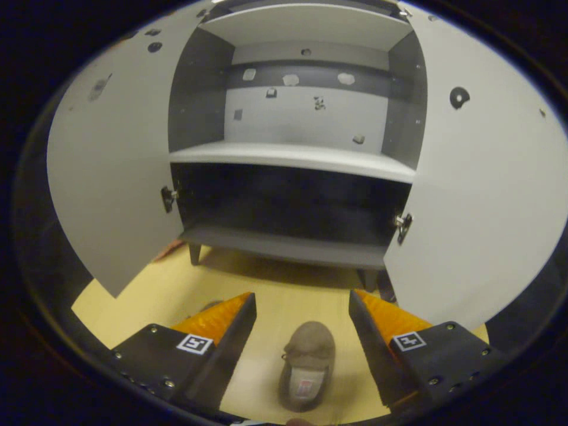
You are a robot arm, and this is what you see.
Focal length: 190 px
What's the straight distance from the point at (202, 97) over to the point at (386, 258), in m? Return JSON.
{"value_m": 0.615}
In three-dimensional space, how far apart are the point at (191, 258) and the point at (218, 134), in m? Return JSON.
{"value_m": 0.425}
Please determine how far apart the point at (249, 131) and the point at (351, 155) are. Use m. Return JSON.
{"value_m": 0.339}
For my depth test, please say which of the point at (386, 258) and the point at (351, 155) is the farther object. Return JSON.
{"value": "point at (351, 155)"}
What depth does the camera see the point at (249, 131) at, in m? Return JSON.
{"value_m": 0.542}
